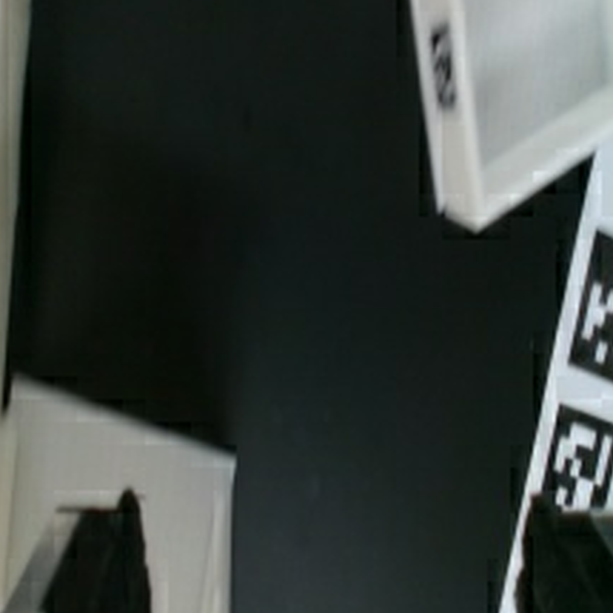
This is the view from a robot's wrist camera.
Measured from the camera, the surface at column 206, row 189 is twenty-three centimetres away.
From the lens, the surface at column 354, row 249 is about twenty-four centimetres away.
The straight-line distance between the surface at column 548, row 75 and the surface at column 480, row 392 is eleven centimetres.
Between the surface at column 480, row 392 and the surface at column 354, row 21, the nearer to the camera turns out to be the surface at column 354, row 21.
